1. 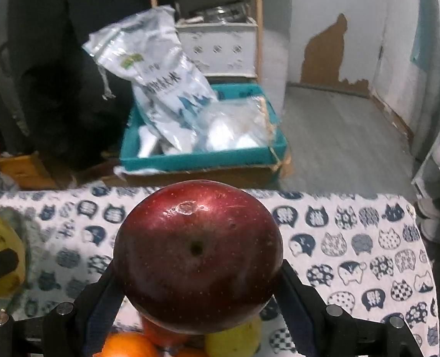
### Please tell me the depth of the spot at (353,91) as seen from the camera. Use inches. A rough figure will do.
about 58 inches

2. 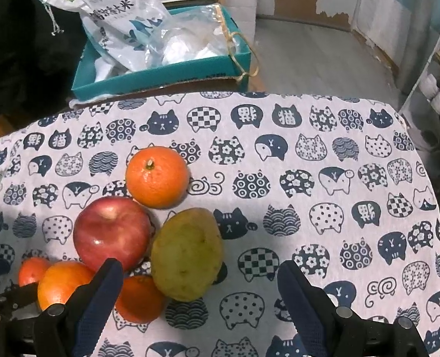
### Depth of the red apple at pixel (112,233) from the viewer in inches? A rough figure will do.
about 7 inches

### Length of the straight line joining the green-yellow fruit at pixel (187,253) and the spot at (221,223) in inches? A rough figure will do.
about 3 inches

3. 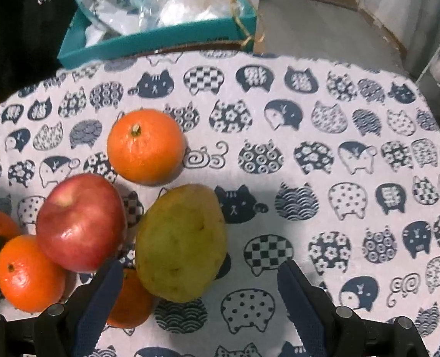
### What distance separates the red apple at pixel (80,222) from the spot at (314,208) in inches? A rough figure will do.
about 7 inches

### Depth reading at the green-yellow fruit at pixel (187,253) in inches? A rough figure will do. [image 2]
about 7 inches

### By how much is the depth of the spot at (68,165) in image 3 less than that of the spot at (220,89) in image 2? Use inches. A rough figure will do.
10 inches

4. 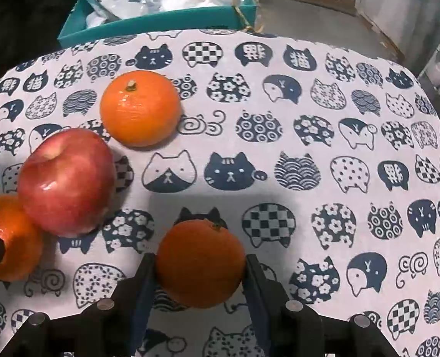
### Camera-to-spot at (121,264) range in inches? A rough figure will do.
about 6 inches

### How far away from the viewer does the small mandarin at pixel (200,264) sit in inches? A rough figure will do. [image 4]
about 4 inches

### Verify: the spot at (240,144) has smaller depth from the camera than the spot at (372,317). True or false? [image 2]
false

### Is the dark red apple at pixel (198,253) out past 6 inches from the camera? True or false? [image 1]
false

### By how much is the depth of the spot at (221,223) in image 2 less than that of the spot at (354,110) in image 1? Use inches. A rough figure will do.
43 inches

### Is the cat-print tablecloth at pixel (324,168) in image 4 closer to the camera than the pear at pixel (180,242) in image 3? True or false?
false

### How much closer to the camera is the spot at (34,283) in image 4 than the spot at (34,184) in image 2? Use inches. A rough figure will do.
4 inches

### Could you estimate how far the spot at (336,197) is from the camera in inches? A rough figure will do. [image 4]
about 7 inches

